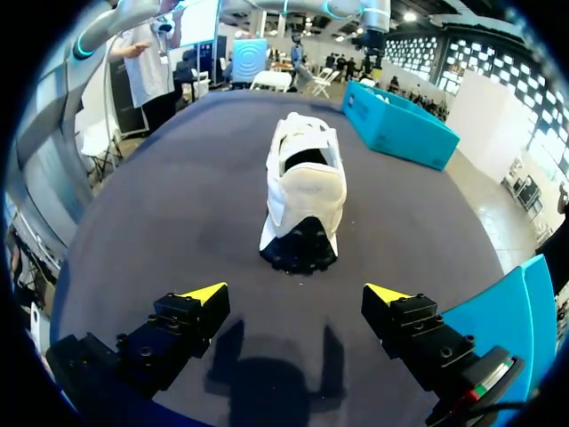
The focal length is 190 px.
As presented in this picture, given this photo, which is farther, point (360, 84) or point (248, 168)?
point (360, 84)

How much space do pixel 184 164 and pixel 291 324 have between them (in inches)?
13.39

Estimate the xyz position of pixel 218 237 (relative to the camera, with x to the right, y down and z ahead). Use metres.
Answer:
(-0.100, 0.024, 0.223)

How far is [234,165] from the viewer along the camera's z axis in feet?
1.065

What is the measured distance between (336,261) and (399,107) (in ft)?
2.594

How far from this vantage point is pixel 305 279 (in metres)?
0.203

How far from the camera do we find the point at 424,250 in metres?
0.251

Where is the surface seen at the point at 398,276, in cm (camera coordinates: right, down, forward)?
(13.7, 7.7, 21.8)

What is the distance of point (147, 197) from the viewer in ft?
0.815

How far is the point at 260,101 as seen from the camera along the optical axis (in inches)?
24.57

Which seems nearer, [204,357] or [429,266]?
[204,357]

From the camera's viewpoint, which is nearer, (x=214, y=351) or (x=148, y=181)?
(x=214, y=351)

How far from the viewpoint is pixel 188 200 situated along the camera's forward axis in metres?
0.256

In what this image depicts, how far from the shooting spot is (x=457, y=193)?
40.3cm

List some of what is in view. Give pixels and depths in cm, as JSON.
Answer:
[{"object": "shoe", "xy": [304, 190], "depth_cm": 14.7}]

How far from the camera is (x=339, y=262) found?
0.730 ft

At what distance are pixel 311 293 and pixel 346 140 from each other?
404 millimetres

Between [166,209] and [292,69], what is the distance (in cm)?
398.8
